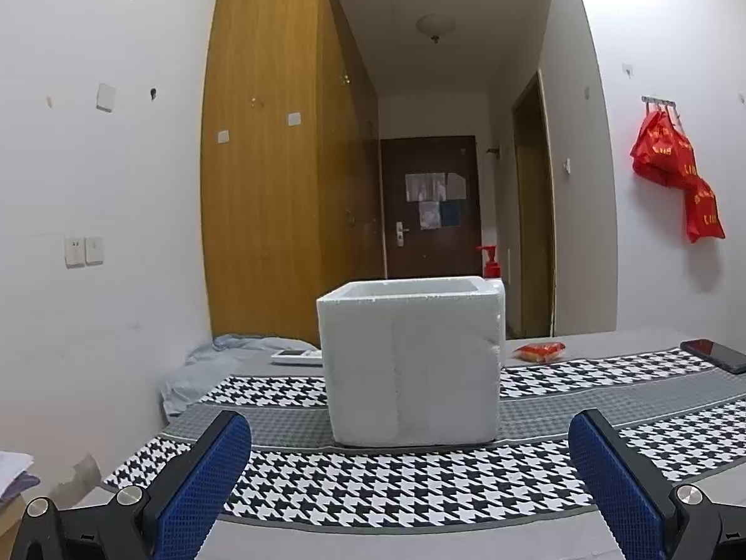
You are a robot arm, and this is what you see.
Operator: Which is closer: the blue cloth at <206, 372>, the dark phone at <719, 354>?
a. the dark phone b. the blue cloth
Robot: a
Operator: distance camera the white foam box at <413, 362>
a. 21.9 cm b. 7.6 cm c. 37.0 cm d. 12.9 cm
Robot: c
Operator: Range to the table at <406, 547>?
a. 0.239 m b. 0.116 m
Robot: a
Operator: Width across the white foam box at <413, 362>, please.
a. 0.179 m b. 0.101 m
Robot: a
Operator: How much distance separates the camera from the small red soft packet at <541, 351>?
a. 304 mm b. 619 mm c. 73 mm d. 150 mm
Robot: b
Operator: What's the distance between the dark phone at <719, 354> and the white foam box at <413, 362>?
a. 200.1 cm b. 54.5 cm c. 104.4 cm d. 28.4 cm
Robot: b
